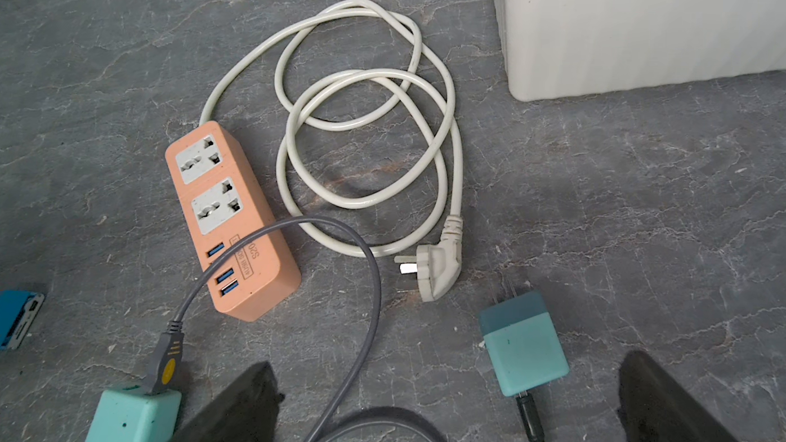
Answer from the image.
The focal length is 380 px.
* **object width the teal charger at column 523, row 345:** 41 mm.
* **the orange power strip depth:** 291 mm.
